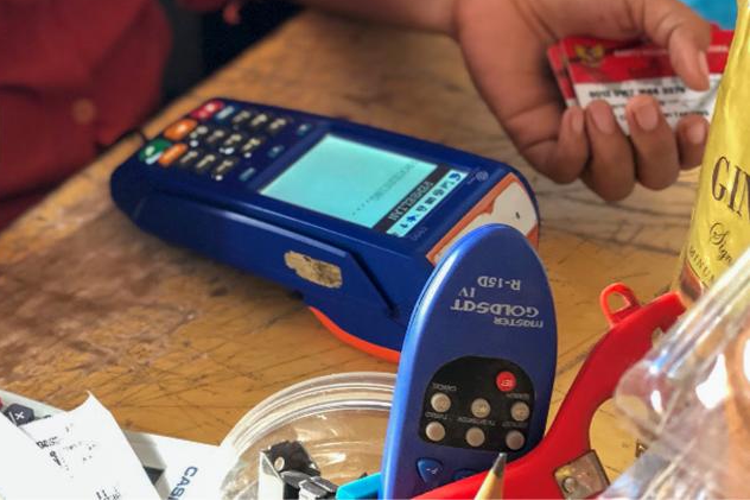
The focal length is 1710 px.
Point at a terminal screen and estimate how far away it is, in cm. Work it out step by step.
Pixel: (364, 184)
Endpoints: (267, 184), (455, 187)
Span in the image = √((455 - 267)² + (187 - 184)²) = 188 px
Physical span ≈ 8.1 cm
Distance from the camera = focal length · physical span / span in the image = 1710 · 8.1 / 188 = 73.7 cm
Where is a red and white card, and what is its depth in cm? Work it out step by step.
Pixel: (633, 76)
Endpoints: (552, 69), (718, 81)
Span in the image = √((718 - 552)² + (81 - 69)²) = 166 px
Physical span ≈ 7.8 cm
Distance from the camera = focal length · physical span / span in the image = 1710 · 7.8 / 166 = 80.3 cm
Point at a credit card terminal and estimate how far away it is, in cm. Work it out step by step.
Pixel: (317, 206)
Endpoints: (114, 173), (534, 238)
Span in the image = √((534 - 114)² + (238 - 173)²) = 425 px
Physical span ≈ 18.2 cm
Distance from the camera = focal length · physical span / span in the image = 1710 · 18.2 / 425 = 73.2 cm
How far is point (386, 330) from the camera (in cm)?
70.2
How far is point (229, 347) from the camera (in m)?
0.72
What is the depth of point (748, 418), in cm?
55.8
